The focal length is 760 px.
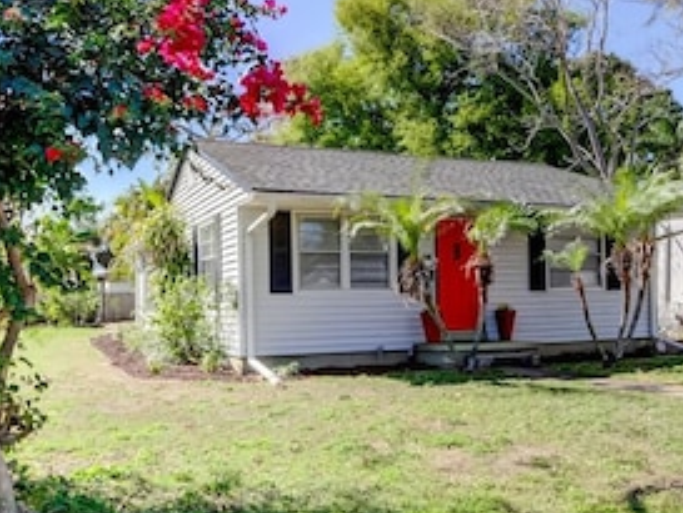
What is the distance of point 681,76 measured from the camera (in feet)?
46.9

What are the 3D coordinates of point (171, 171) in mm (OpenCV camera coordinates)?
(-3243, -1616, 14884)

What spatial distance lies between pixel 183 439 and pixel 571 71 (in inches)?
838

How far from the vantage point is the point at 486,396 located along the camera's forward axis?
28.1 feet

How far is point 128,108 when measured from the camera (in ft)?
10.1

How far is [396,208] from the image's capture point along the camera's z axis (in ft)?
34.4

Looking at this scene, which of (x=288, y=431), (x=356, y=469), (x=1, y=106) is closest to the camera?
(x=1, y=106)

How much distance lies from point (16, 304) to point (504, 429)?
4544mm

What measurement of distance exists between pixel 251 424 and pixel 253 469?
172 centimetres

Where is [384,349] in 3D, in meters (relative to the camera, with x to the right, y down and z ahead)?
(0.68, 1.46, 11.88)

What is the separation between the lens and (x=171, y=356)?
12.2m

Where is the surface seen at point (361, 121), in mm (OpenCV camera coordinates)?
(808, -5113, 29299)

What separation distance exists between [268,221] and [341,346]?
224 cm

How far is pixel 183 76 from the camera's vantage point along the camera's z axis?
348cm

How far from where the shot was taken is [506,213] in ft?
34.9

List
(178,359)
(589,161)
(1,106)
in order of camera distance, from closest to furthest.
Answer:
(1,106), (178,359), (589,161)

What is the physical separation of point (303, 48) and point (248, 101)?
1091 inches

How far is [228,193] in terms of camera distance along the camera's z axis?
37.8 feet

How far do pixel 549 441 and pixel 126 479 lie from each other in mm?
3353

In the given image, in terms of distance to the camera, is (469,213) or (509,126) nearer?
(469,213)

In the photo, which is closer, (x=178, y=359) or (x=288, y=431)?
(x=288, y=431)

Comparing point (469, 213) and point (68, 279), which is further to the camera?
point (469, 213)

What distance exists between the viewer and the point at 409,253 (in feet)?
35.8
